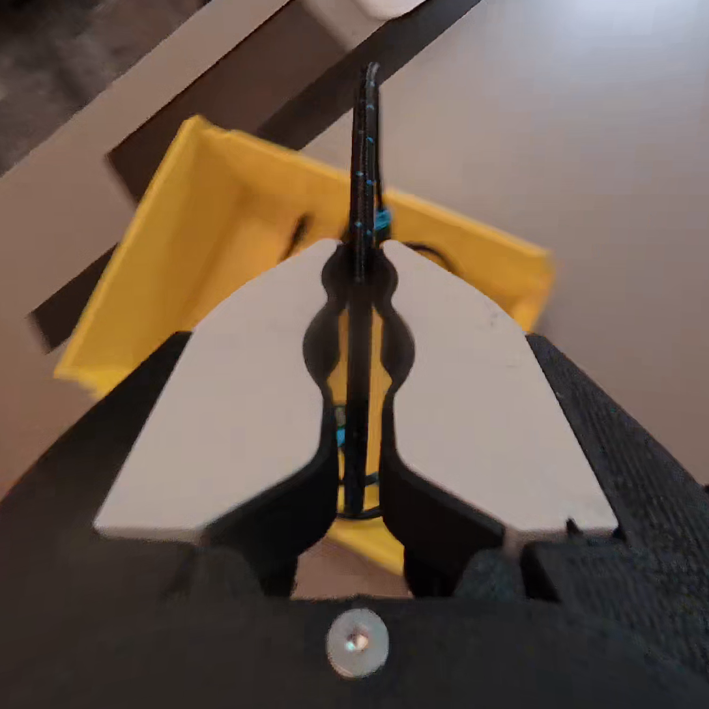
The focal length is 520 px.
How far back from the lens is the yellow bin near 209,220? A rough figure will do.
0.45 metres

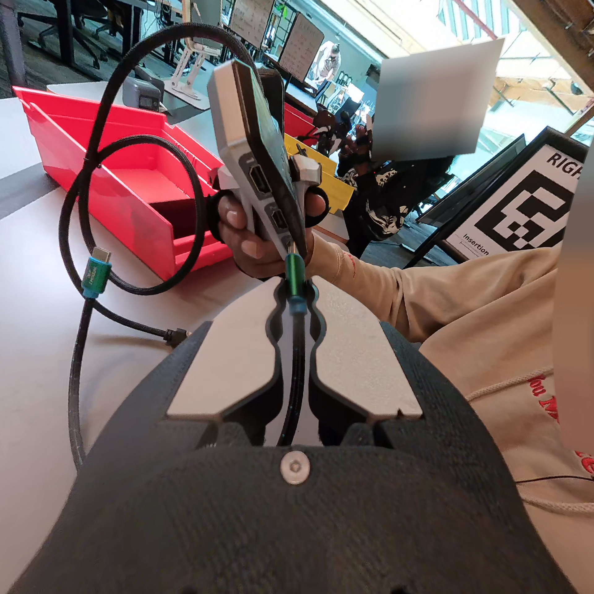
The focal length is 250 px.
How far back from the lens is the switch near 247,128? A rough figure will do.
0.10 metres

